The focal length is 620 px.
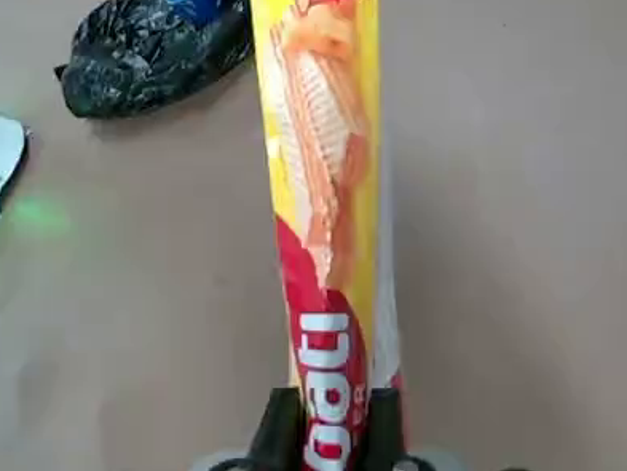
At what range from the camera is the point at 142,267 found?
725mm

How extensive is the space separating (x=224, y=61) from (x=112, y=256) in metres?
0.270

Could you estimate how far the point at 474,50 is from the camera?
617mm

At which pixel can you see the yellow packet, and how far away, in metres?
(321, 198), 0.115 metres

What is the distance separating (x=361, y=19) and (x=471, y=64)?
547mm

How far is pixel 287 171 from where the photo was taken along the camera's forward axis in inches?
4.54

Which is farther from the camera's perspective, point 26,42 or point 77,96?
point 26,42

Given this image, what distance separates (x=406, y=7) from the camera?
68.4 cm

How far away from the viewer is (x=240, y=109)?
2.451 ft

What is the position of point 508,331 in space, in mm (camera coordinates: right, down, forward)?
(161, 79, 502)

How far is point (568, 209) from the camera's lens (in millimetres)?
512

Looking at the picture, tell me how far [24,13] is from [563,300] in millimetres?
1018

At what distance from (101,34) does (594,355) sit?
778 mm

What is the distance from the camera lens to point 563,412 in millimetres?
459

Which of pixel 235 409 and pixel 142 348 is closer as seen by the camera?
pixel 235 409

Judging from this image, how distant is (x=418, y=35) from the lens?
659 mm

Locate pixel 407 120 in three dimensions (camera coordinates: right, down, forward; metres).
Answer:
(0.097, -0.118, 0.625)

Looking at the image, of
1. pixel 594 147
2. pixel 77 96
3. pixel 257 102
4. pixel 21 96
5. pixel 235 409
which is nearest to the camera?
pixel 594 147
